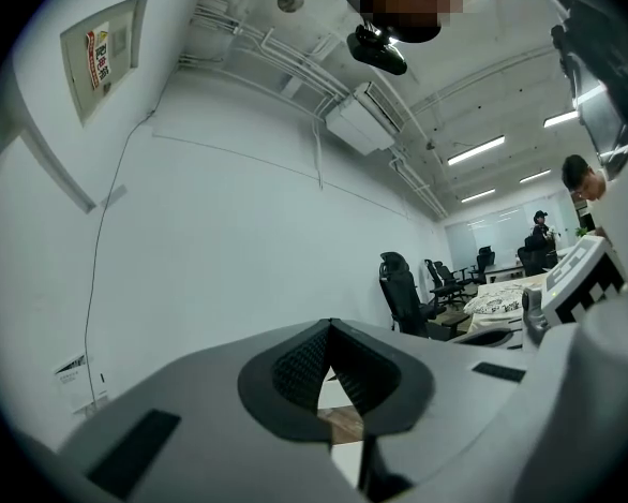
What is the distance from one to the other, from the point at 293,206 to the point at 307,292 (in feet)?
2.477

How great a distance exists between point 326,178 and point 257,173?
2.684ft

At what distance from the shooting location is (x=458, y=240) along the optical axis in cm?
454.1

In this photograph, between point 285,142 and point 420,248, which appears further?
point 420,248

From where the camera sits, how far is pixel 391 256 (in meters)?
1.100

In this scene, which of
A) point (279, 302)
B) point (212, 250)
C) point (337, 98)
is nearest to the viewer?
point (212, 250)

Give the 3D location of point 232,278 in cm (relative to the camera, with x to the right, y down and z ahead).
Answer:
(-53.7, 17.8, 100.4)

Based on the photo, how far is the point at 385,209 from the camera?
2523 mm

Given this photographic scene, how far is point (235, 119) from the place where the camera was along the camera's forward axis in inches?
44.58

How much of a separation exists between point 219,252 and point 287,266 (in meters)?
0.513

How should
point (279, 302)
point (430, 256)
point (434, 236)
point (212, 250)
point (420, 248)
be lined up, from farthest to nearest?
point (434, 236) → point (430, 256) → point (420, 248) → point (279, 302) → point (212, 250)

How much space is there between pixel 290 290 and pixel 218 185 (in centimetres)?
95.4

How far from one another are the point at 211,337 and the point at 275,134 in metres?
1.800

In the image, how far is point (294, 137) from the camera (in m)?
1.533

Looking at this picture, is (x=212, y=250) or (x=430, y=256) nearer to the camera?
(x=212, y=250)

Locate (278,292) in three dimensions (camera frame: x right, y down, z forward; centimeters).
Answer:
(-26.8, 30.4, 118.2)

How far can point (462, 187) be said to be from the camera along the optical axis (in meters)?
3.863

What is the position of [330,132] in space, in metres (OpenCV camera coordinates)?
(0.215, -1.695, 1.956)

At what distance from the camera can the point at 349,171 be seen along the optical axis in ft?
6.811

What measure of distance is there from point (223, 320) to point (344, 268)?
1188mm

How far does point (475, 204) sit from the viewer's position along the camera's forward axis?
12.976 ft

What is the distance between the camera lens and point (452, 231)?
185.47 inches
